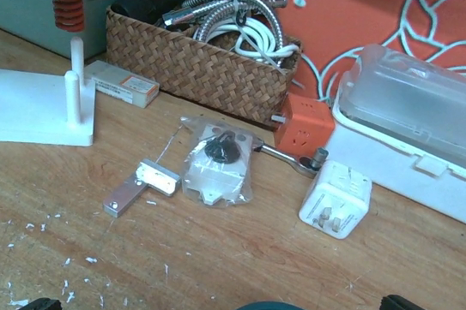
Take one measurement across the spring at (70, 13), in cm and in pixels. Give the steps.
Actual size ≈ 2.8 cm
Opposite edges: (54, 13), (83, 13)
Apparent size = 83 - 54 = 29 px
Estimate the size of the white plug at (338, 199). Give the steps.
Actual size ≈ 7.3 cm
Opposite edges: (323, 230), (353, 170)
Apparent size = sqrt((353 - 323)^2 + (230 - 170)^2) = 67 px
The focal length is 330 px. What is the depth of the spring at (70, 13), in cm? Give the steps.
Depth = focal length * actual size / apparent size = 330 * 2.8 / 29 = 31.9 cm
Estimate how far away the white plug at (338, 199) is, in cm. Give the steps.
Depth = focal length * actual size / apparent size = 330 * 7.3 / 67 = 36.0 cm
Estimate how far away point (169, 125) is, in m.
0.434
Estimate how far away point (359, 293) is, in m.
0.322
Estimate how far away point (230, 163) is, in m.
0.341
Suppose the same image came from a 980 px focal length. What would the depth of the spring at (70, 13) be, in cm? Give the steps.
Depth = focal length * actual size / apparent size = 980 * 2.8 / 29 = 94.6 cm
